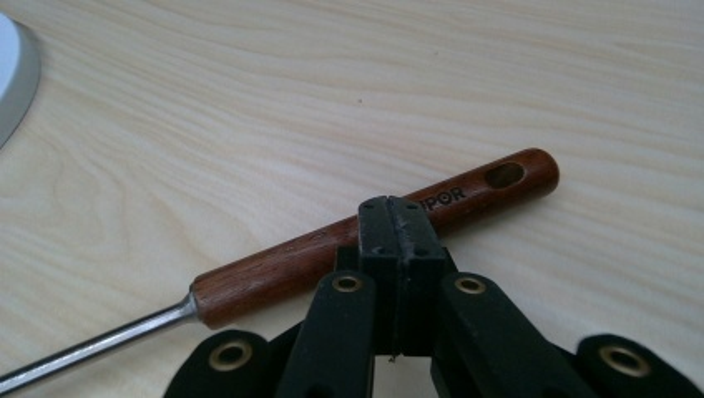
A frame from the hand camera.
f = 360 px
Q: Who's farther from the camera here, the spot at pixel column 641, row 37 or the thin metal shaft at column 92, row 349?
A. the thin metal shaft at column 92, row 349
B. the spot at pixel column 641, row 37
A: B
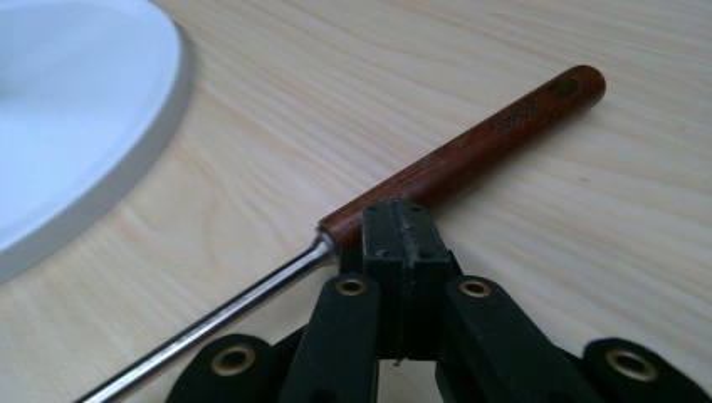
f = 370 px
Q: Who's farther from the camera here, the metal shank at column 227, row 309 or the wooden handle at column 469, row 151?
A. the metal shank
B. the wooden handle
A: B
